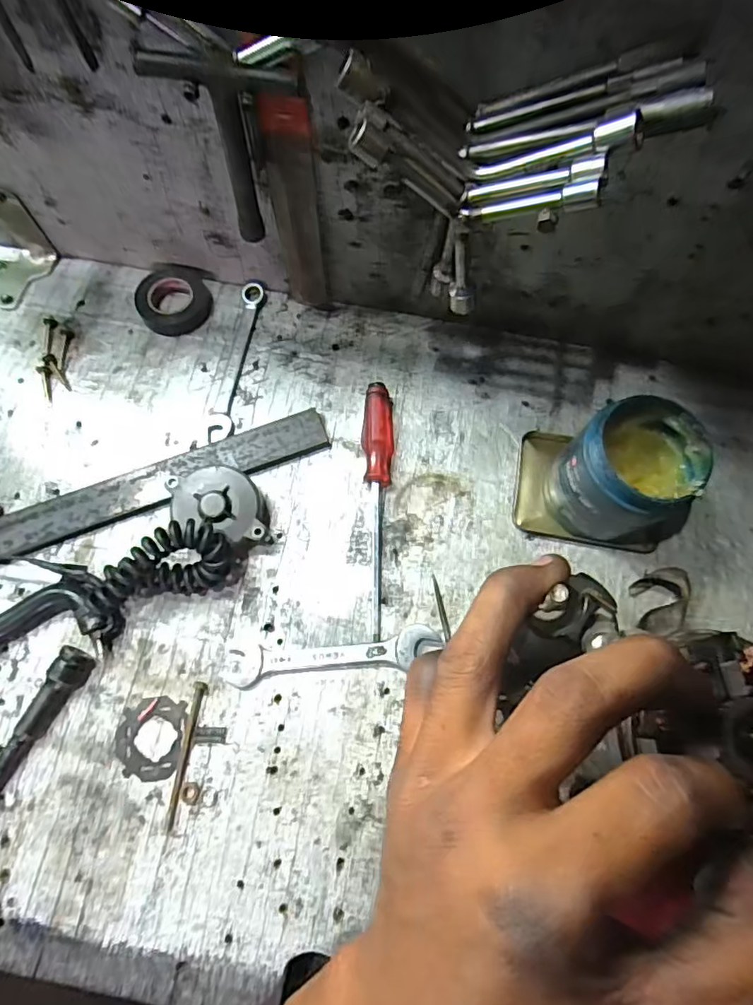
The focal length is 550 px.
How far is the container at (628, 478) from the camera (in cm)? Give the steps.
Edges: (549, 472), (712, 471)
True size across the view ≈ 13.0 cm
Size in pixels = sqrt((712 - 549)^2 + (472 - 471)^2) = 163 px
Depth = focal length * true size / size in pixels = 550 * 13.0 / 163 = 43.9 cm
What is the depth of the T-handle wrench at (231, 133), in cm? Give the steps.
Edges: (243, 66), (245, 241)
True size across the view ≈ 11.7 cm
Size in pixels = sqrt((245 - 243)^2 + (241 - 66)^2) = 175 px
Depth = focal length * true size / size in pixels = 550 * 11.7 / 175 = 36.8 cm
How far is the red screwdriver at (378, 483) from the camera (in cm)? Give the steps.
Edges: (378, 382), (377, 642)
True size across the view ≈ 22.4 cm
Size in pixels = sqrt((378 - 377)^2 + (642 - 382)^2) = 260 px
Depth = focal length * true size / size in pixels = 550 * 22.4 / 260 = 47.4 cm
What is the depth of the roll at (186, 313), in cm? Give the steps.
Edges: (134, 301), (213, 301)
True size across the view ≈ 7.8 cm
Size in pixels = 213 - 134 = 79 px
Depth = focal length * true size / size in pixels = 550 * 7.8 / 79 = 54.3 cm
